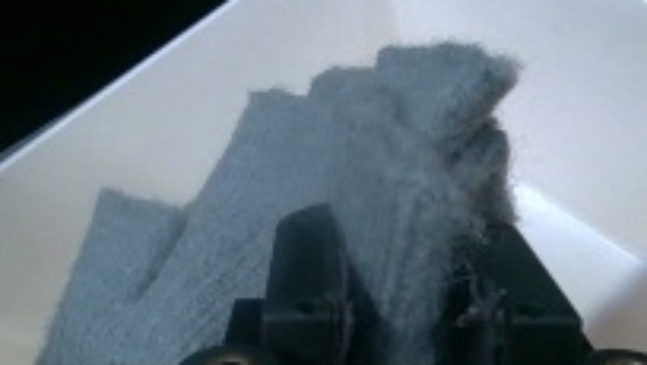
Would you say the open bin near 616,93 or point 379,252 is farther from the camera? The open bin near 616,93 is more distant.
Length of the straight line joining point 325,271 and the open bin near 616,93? The distance is about 9.4 inches.
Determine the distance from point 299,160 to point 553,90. Looks like 9.2 inches.
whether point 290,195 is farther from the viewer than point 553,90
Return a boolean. False
